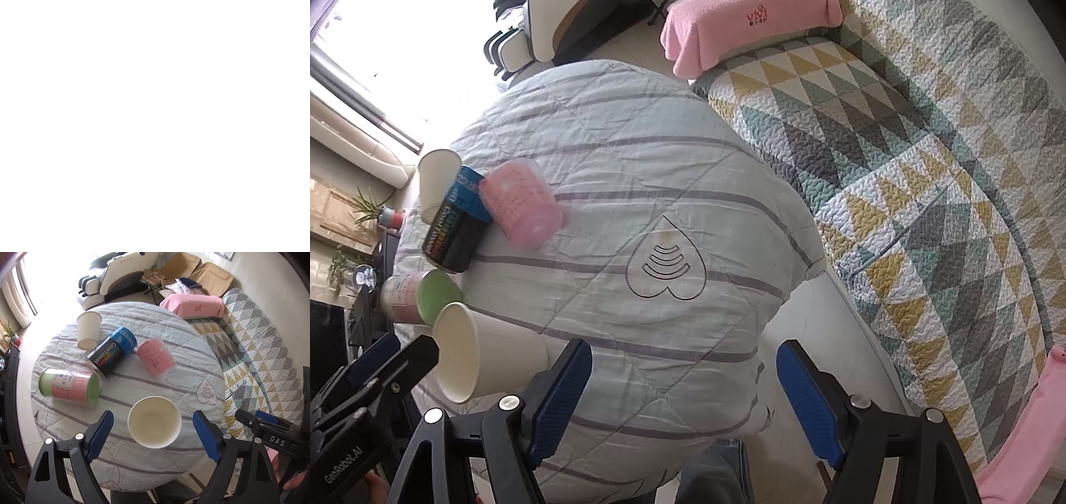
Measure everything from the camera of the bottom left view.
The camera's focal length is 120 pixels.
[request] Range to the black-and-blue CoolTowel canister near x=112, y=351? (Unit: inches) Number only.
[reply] 8.7
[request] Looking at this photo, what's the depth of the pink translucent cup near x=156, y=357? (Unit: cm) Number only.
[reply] 23.1
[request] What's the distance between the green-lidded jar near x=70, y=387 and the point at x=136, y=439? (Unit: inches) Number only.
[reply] 5.6
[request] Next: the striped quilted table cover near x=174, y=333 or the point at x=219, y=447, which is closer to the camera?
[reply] point at x=219, y=447
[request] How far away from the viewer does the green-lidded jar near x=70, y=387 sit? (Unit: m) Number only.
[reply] 0.174
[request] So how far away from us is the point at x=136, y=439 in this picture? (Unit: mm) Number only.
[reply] 140
